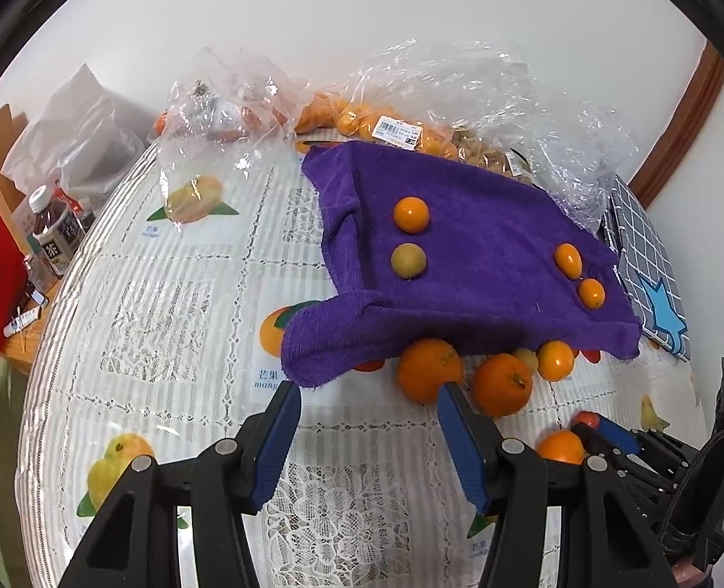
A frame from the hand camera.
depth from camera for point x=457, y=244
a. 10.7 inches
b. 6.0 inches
a.
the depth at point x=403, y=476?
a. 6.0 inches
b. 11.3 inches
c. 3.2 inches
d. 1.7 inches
a.
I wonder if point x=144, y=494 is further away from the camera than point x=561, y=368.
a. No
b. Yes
a.
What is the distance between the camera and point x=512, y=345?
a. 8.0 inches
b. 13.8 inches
a.
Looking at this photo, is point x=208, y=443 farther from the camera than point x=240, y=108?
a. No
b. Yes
a.
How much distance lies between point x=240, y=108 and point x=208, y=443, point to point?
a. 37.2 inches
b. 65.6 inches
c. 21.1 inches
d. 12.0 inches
d.
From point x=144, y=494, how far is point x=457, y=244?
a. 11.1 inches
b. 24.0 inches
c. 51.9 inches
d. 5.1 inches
a.
